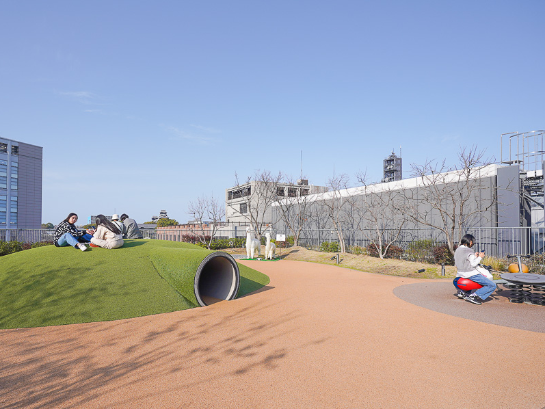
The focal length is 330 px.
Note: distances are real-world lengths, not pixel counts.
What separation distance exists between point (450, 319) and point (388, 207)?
48.3 feet

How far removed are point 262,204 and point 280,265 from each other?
2362cm

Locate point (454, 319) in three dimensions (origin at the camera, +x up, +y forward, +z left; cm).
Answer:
(-226, 677, -356)

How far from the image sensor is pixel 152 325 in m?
5.88

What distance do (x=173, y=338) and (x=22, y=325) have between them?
2905mm

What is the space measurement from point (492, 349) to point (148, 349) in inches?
196

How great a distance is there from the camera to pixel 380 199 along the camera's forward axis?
824 inches

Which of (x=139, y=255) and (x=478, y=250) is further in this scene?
(x=478, y=250)

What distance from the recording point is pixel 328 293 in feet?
30.8

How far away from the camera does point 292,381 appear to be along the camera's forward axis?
3791mm

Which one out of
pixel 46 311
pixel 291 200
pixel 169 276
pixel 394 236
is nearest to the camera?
pixel 46 311

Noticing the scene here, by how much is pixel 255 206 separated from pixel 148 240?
101 ft

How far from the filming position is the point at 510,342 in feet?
17.5

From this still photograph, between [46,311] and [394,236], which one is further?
[394,236]

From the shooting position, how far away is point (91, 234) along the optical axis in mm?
10268

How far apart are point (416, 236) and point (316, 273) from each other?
8.44 metres

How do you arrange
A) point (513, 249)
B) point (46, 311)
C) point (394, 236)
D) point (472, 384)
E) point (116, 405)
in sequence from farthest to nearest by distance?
point (394, 236) > point (513, 249) > point (46, 311) > point (472, 384) > point (116, 405)

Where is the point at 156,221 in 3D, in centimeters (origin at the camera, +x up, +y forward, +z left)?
(-364, 6971, 2484)

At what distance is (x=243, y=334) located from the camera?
5.50 meters

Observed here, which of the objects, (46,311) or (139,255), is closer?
(46,311)

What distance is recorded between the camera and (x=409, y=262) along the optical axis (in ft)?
51.8

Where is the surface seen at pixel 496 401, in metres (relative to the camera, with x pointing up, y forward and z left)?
(-1.98, 3.48, -2.23)

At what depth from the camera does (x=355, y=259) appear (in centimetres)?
1766
